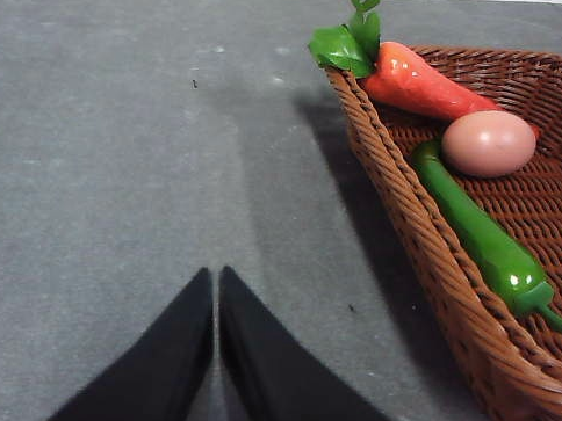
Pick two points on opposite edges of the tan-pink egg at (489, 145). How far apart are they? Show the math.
Physical size ~ 4.4 cm
Opposite edges: (489, 110), (489, 176)
Apparent size = 176 - 110 = 66 px
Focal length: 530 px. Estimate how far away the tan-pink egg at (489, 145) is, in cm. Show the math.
Distance from the camera = focal length * physical size / apparent size = 530 * 4.4 / 66 = 35.3 cm
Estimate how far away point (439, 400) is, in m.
0.232
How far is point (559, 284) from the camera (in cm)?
28.0
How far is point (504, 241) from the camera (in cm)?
25.5
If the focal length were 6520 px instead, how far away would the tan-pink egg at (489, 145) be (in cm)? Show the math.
Distance from the camera = focal length * physical size / apparent size = 6520 * 4.4 / 66 = 434.7 cm
